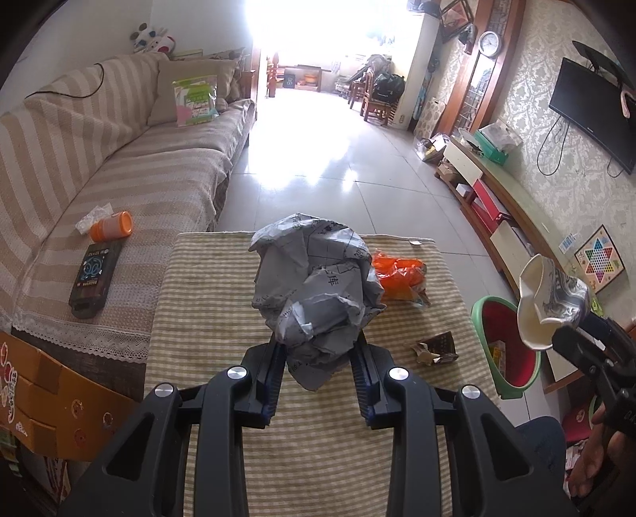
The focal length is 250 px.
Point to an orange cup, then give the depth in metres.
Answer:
(111, 227), 0.402 metres

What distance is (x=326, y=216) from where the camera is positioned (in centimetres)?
121.4

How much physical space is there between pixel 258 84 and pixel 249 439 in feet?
8.339

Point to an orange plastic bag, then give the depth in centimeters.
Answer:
[398, 275], 36.3 centimeters

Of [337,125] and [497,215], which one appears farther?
[337,125]

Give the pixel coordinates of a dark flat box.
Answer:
(94, 280)

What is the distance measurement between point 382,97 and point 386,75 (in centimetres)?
30.5

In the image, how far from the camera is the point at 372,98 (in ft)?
7.632

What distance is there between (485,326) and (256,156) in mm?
1613

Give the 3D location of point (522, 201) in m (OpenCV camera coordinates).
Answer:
(1.220, -0.400, 1.037)

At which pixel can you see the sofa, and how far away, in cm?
(119, 179), 59.5 cm

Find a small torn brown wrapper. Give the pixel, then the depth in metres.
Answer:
[435,348], 0.328 metres

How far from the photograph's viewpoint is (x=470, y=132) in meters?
1.606

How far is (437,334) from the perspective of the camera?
1.191 feet

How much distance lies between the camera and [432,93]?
2112 millimetres

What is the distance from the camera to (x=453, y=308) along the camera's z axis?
0.396 meters

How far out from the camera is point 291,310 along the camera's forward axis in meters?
0.086

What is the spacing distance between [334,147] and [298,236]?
1966 mm

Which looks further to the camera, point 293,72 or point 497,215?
point 293,72

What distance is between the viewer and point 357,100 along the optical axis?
2823mm

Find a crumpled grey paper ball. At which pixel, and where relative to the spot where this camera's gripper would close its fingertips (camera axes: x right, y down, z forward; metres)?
(314, 294), offset (-0.001, -0.025, -0.041)

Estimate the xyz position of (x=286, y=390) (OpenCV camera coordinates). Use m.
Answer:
(-0.040, 0.153, 0.277)

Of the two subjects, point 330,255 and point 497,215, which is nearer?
point 330,255
